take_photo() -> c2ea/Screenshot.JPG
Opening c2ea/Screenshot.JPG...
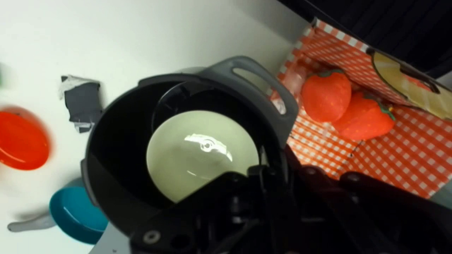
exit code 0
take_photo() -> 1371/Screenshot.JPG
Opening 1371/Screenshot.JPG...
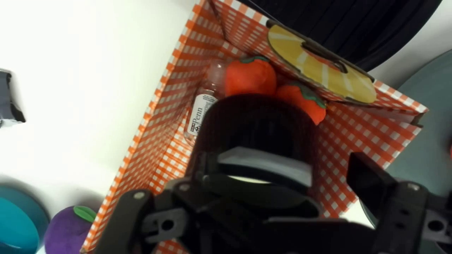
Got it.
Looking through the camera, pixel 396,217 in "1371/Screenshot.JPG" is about 9cm away.
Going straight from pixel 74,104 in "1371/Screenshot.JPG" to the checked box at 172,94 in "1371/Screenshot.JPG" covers 16cm.
